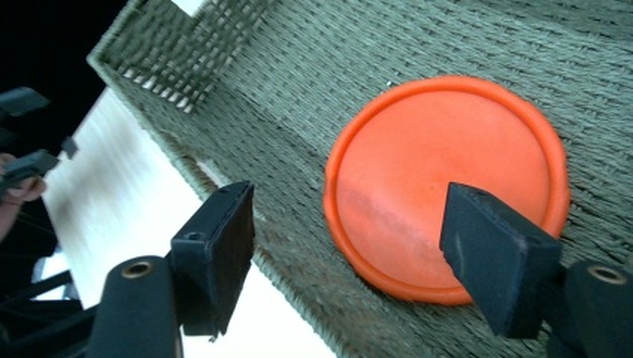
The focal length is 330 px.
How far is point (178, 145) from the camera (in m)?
0.204
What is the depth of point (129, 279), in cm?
6.3
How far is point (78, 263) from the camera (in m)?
0.411
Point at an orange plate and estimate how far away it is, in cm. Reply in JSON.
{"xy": [447, 130], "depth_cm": 21.9}
